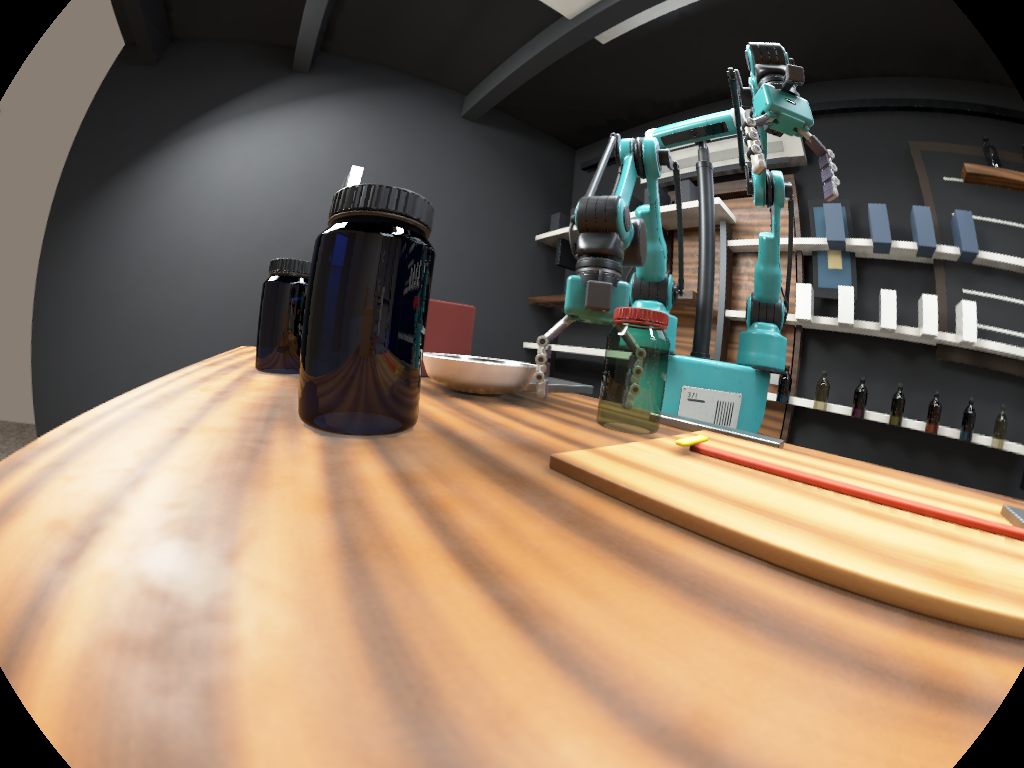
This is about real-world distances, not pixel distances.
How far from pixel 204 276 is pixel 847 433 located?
3.48m

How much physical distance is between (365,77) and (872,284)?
3268 millimetres

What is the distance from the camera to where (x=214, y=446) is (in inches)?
6.00

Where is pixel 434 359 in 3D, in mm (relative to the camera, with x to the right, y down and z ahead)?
(-104, -33, 466)

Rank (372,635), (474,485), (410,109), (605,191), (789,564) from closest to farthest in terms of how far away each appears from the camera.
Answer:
(372,635)
(789,564)
(474,485)
(410,109)
(605,191)

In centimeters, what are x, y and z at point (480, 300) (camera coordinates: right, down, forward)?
(-22.4, -59.3, 245.2)

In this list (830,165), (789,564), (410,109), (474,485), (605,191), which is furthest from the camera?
(605,191)

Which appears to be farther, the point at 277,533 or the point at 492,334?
the point at 492,334

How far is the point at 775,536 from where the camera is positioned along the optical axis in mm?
108

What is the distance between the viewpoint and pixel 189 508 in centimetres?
9.0

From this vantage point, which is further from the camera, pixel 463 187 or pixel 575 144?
pixel 575 144

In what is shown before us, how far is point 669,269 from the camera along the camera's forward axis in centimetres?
199.0

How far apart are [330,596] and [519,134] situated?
313.6cm

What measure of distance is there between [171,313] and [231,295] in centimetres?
40.2

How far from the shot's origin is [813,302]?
123.4cm

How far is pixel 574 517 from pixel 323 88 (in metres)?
2.71

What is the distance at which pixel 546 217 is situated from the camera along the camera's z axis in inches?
105.44

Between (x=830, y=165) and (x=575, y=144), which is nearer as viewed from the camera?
(x=830, y=165)

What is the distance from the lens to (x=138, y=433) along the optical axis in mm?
131

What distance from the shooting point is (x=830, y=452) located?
4.045 ft

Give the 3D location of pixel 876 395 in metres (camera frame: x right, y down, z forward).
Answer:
(1.749, 0.055, 1.041)

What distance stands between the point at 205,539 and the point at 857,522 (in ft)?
0.93

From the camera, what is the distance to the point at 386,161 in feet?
6.14
